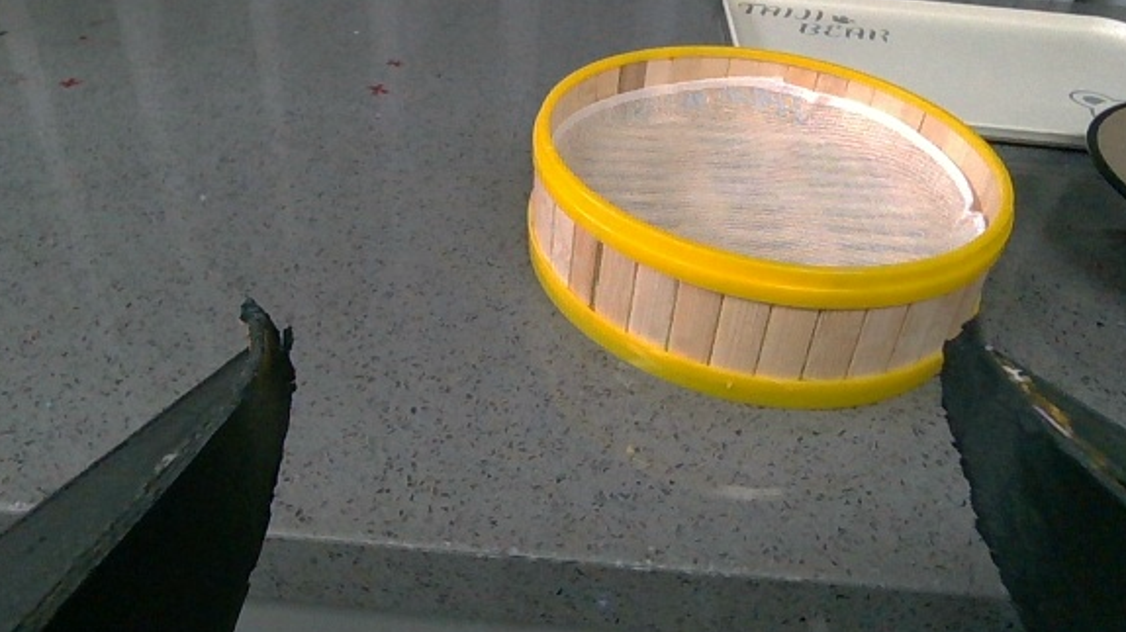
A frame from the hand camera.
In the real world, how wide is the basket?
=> It measures about 7.3 in.
